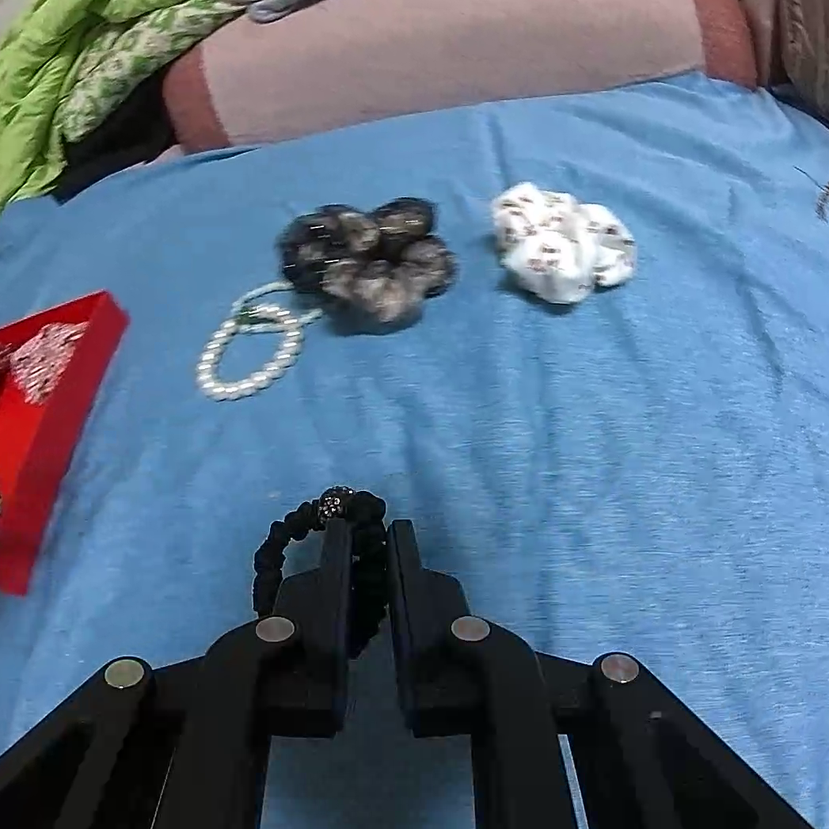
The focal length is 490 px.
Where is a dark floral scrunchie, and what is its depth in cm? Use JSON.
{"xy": [371, 255], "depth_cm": 25.4}
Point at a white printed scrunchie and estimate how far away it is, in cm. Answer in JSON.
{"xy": [564, 245], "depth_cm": 22.3}
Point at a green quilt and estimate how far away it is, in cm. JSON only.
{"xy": [108, 36], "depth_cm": 50.7}
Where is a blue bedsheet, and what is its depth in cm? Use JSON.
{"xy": [688, 455], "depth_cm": 17.7}
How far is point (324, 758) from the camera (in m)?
0.148
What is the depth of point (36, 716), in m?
0.176
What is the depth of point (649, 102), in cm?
36.9
